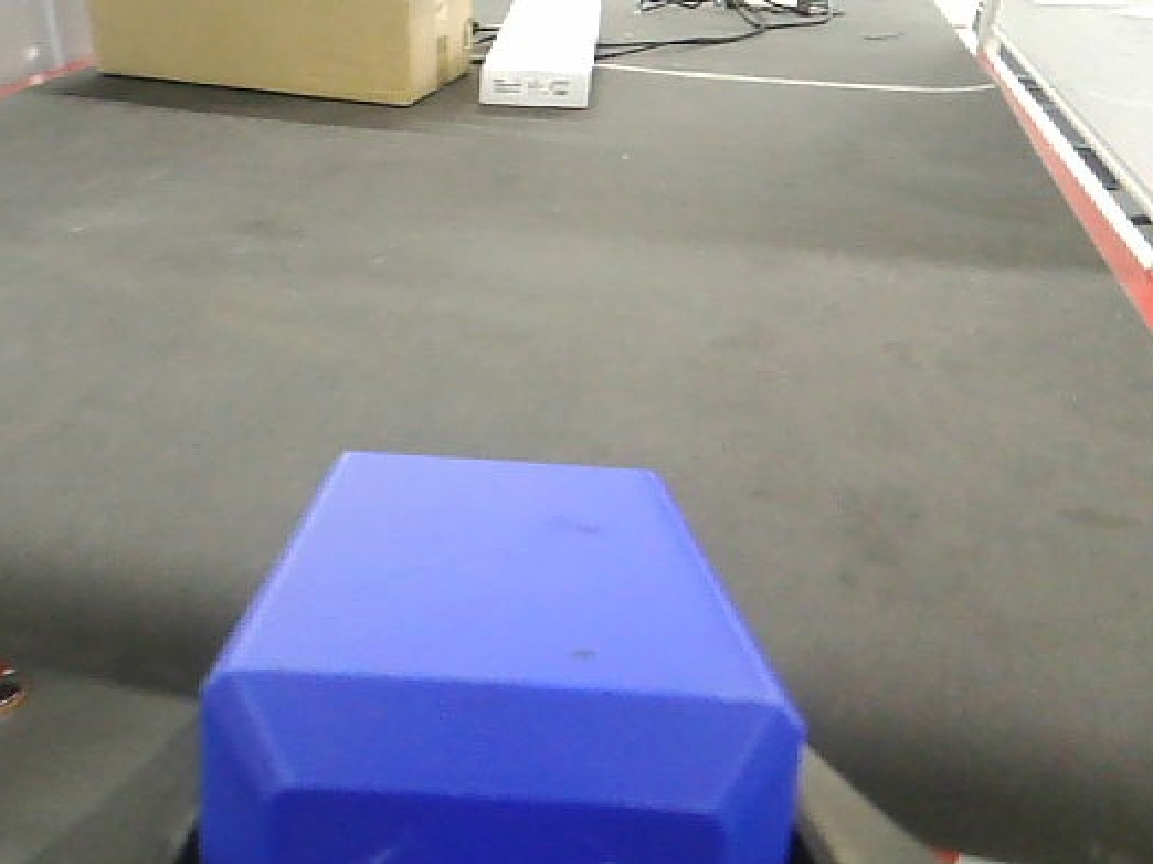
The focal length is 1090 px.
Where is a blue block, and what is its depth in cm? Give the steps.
Pixel: (495, 708)
Edges: (216, 672), (793, 790)
Apparent size = sqrt((793 - 216)**2 + (790 - 672)**2) = 589 px
Physical size ~ 4.7 cm
Depth = focal length * physical size / apparent size = 1090 * 4.7 / 589 = 8.7 cm
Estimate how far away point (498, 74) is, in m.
1.407
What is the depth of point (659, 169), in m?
1.193
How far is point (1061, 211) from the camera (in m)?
1.081
